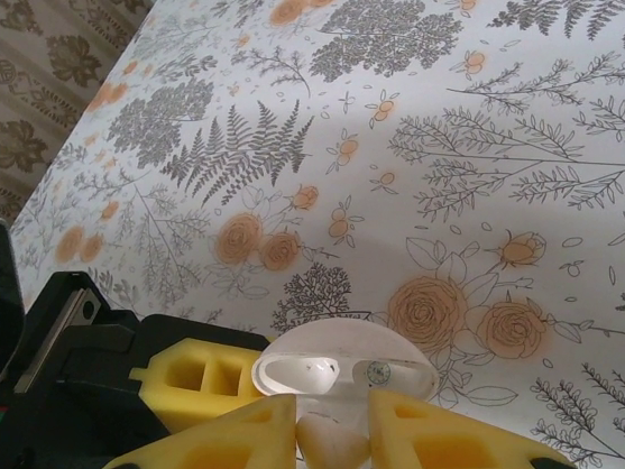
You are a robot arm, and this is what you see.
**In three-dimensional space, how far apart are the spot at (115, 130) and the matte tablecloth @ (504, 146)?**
41.3 centimeters

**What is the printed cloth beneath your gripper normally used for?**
It is normally used to cover and protect a surface such as a table or bed.

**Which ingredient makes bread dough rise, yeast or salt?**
Yeast

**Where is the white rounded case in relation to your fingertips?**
Next to your fingertips

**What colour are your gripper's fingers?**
Your gripper's fingers are yellow.

